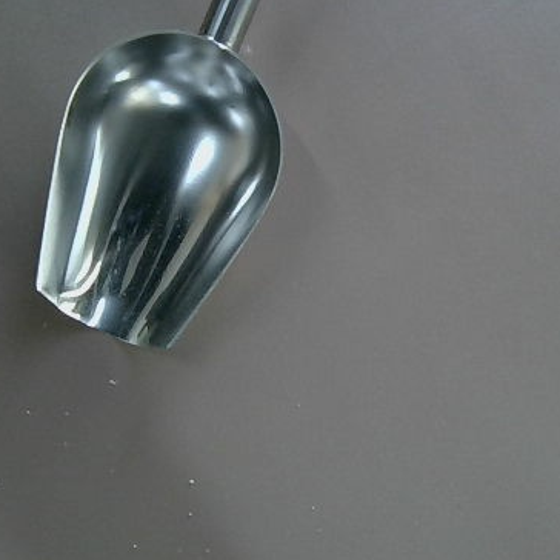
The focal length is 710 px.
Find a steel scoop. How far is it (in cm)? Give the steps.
Pixel: (159, 203)
Edge pixels: (72, 92), (277, 125)
Size in pixels = √((277 - 72)² + (125 - 92)²) = 208 px
Physical size ≈ 8.9 cm
Distance = focal length × physical size / size in pixels = 710 × 8.9 / 208 = 30.4 cm
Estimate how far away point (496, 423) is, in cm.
35.0
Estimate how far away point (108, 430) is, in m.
0.349
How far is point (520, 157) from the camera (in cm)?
34.7
